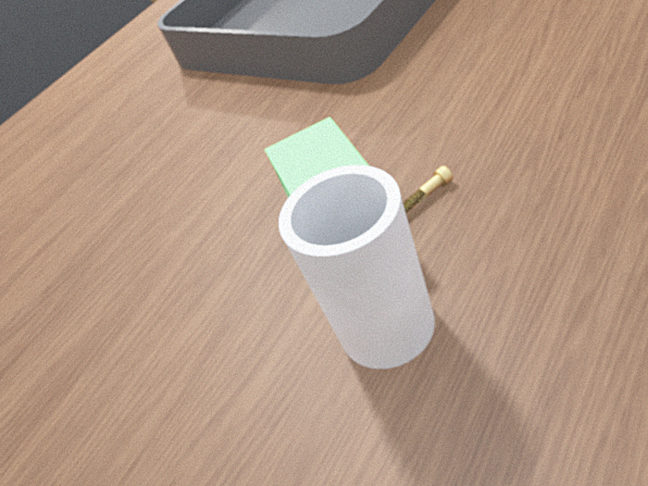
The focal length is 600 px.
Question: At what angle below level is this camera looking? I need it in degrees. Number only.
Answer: 43

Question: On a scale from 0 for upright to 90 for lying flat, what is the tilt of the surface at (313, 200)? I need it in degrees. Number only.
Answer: 1

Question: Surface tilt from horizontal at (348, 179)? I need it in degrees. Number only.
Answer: 89

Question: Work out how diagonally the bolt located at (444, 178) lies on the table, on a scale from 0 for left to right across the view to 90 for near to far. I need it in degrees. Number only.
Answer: 37

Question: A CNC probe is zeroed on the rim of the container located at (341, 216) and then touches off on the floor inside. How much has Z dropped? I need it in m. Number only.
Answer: 0.068

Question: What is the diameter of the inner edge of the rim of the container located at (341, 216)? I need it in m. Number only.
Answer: 0.036

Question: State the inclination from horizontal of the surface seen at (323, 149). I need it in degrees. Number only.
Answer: 0

